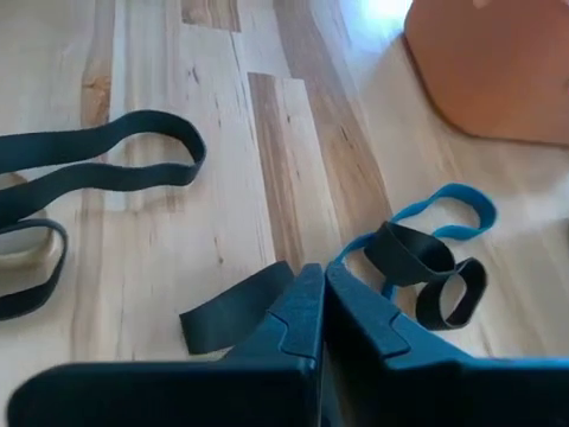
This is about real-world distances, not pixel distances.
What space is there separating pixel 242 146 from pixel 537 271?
231mm

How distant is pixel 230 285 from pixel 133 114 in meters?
0.107

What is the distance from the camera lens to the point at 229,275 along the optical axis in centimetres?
20.1

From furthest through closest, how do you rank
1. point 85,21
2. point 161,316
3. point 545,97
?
point 545,97 → point 85,21 → point 161,316

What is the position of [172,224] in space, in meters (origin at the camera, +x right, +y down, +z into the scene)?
(-0.059, 0.006, 0.203)

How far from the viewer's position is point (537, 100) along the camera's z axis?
273 millimetres

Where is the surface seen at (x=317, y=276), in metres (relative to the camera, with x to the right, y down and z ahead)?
(0.008, 0.015, 0.093)

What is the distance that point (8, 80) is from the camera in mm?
210

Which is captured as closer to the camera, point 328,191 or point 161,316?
point 161,316

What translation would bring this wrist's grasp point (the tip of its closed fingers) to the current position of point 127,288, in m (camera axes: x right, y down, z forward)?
(-0.086, 0.017, 0.072)

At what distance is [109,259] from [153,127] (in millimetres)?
81

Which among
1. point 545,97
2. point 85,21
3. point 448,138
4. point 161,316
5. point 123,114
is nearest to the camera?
point 161,316

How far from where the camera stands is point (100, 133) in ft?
0.632

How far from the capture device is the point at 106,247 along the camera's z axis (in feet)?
0.612

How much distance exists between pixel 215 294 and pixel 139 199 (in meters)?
0.064

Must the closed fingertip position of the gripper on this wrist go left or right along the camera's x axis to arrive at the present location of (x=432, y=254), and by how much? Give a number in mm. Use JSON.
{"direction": "right", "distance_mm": 74}

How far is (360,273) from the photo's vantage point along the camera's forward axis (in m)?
0.227

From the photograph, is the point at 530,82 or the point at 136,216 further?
the point at 530,82

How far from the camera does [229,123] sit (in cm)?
24.7

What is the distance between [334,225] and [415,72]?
19.1 centimetres

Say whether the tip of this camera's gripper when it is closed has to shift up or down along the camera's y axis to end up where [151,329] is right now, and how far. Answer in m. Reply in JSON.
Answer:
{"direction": "down", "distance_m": 0.034}

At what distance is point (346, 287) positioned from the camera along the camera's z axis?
3.39 inches

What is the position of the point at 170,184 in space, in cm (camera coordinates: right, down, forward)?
(-6.1, -1.5, 20.7)

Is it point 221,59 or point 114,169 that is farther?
point 221,59

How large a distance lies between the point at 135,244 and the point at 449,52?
0.885 ft

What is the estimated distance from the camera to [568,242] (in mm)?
305

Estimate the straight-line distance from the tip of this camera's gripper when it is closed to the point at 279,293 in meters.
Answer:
0.078
